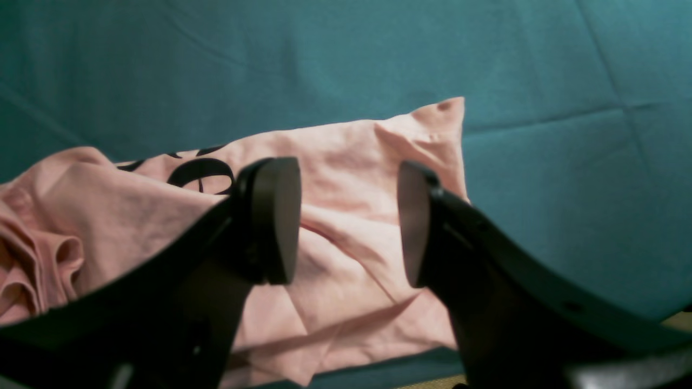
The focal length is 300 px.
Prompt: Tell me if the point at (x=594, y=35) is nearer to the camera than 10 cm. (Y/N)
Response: N

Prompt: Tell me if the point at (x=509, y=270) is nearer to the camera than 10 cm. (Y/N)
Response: Y

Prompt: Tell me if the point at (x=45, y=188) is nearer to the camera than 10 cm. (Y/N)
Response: N

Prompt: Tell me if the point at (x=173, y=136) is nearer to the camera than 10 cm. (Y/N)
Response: N

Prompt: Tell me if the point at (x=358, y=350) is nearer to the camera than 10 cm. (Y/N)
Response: N

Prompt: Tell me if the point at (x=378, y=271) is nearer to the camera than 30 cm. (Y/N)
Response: Y

